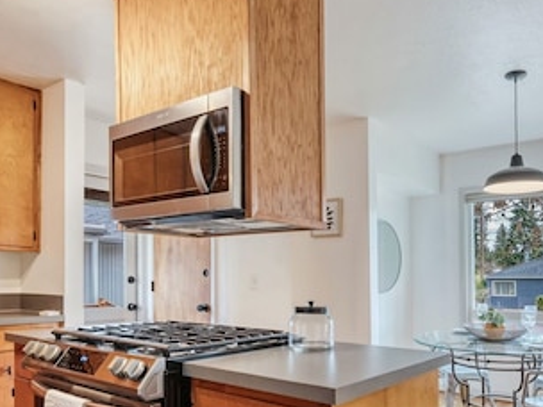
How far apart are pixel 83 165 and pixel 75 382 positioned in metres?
2.06

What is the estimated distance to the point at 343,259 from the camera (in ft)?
13.3

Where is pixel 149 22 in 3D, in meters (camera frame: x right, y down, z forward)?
(-0.48, -0.74, 2.29)

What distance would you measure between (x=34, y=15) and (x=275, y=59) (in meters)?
1.41

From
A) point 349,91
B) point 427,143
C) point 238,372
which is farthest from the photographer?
point 427,143

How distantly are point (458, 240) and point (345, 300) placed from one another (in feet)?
4.98

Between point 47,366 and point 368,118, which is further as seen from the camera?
point 368,118

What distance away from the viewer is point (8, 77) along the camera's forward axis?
11.9 ft

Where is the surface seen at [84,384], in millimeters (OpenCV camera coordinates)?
(-613, 619, 1800)

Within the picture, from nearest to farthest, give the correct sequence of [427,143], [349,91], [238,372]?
[238,372], [349,91], [427,143]

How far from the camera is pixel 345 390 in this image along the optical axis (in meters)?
1.20

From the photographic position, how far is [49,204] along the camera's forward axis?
367cm

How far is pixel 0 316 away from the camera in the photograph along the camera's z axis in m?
3.36

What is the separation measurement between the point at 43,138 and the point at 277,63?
2.37m

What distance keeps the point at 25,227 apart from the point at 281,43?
8.07 feet

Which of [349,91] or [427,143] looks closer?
[349,91]

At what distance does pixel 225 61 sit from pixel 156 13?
51 centimetres

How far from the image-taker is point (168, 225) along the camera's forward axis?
2.32 m

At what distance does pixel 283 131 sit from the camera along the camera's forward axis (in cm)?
197

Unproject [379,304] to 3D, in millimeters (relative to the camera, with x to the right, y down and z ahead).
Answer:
(968, 894, 4336)

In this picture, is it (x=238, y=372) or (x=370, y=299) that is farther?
(x=370, y=299)

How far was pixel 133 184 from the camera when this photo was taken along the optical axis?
2.18 metres

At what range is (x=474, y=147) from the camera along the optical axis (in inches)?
183
